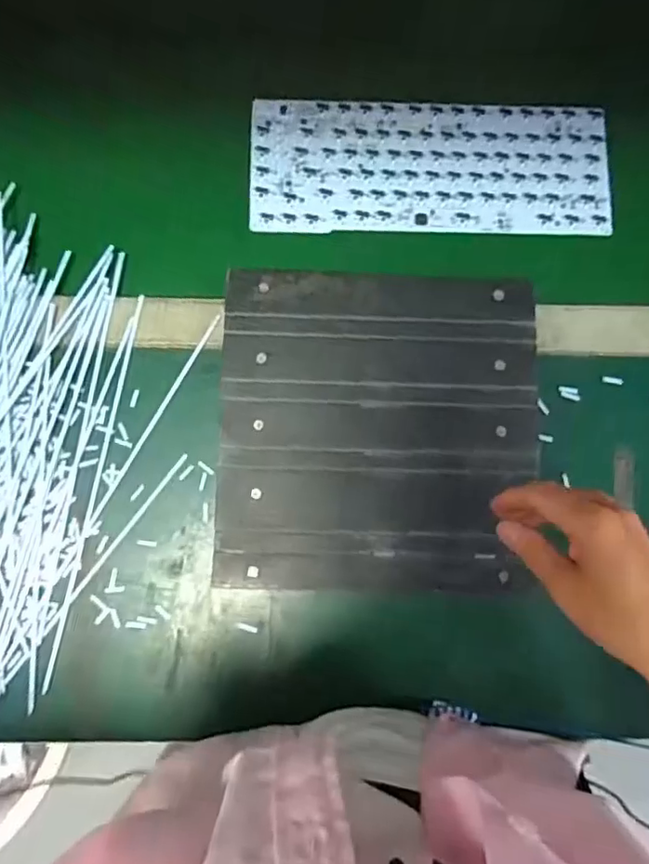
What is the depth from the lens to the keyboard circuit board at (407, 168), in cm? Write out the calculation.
Edge pixels: (250, 166), (609, 168)
True size parallel to the image plane: about 31.2 cm
Size in the image = sqrt((609 - 250)^2 + (168 - 166)^2) = 359 px
Focal length: about 580 px
Depth = focal length * true size / size in the image = 580 * 31.2 / 359 = 50.4 cm
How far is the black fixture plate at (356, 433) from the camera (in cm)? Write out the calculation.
Edge pixels: (220, 431), (537, 431)
True size parallel to the image plane: about 24.8 cm
Size in the image = 537 - 220 = 317 px
Depth = focal length * true size / size in the image = 580 * 24.8 / 317 = 45.4 cm
